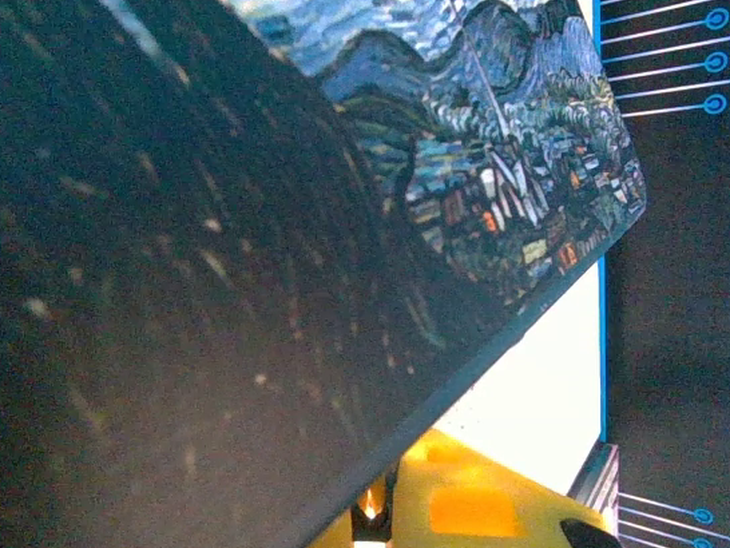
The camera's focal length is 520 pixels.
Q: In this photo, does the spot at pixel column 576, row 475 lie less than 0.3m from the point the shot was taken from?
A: nope
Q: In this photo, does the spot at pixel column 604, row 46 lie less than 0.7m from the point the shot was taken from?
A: yep
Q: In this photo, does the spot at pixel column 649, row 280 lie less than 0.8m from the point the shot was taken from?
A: yep
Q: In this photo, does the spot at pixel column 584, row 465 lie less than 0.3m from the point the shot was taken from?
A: nope
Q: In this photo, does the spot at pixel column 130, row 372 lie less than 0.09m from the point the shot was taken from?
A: yep
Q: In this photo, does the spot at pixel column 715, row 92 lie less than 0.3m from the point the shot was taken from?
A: nope
